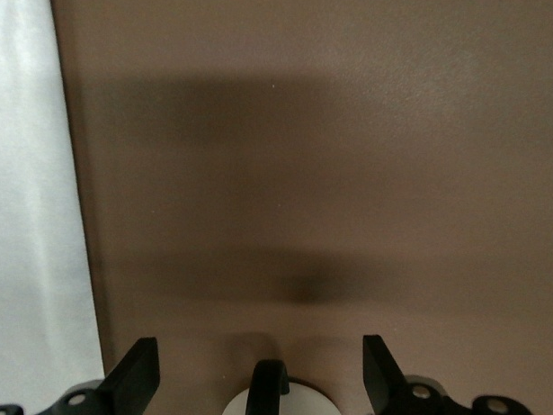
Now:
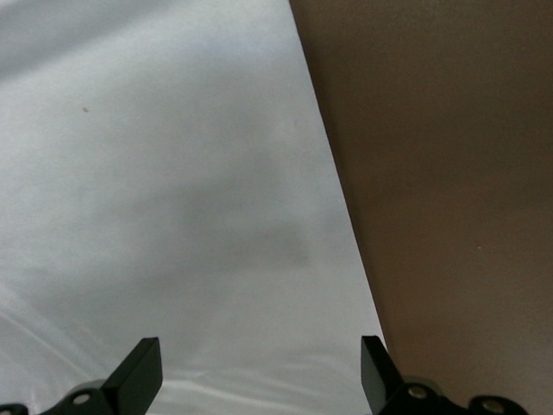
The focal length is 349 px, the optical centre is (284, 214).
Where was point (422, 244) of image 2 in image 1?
[168, 359]
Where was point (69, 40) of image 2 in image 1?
out of view
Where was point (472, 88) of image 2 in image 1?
[230, 231]
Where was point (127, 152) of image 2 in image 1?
out of view
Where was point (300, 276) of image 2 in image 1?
[39, 355]
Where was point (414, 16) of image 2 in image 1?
[187, 149]
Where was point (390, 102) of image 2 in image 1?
[154, 216]
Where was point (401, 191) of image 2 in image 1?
[154, 302]
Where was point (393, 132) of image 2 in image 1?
[153, 244]
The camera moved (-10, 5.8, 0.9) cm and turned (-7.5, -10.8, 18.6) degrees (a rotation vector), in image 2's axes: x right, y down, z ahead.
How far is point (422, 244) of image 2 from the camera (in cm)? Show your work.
Match in image 1: (168, 359)
Lens distortion: small
Corrected for the turn = (168, 359) rotated by (7.5, 10.8, -18.6) degrees = (281, 322)
Parallax in x = 281 - 422 = -141 px
Pixels from centre = 281 - 284 = -3 px
Depth = (focal length * move right - pixels from centre * move ahead) / parallax = (349 * (-10) - (-3) * 0.9) / (-141) = (-3490 - (-2.7)) / (-141) = -3487.3 / (-141) = 24.7 cm
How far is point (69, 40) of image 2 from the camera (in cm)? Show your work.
Match in image 1: out of view, so can't triangulate
Depth ~ 21.1 cm
